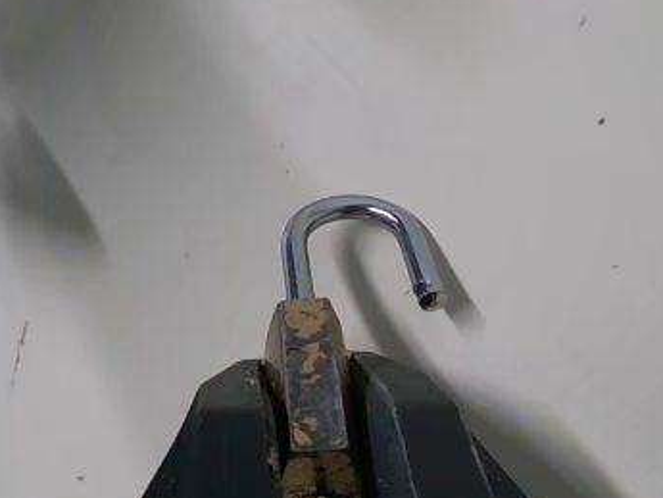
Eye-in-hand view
Question: Compared with the surface at (70,273), is the surface at (287,337) farther from the camera? (yes/no)
Answer: No.

Question: Compared with the surface at (464,106), is the surface at (404,437) farther from the camera? (yes/no)
Answer: No.

Question: Compared with the surface at (350,377), is the surface at (496,208) farther from the camera? (yes/no)
Answer: Yes.

Question: How far off is the surface at (606,408) from whoever took this picture, in cm? Number only.
Answer: 9.7

Question: I'm wondering how far the surface at (496,208) is from the surface at (404,437). Use cm. Number only.
Answer: 4.9

Question: Report the point-to-point distance between the surface at (350,377) and the surface at (287,337). Use cm. Number only.
Answer: 0.9

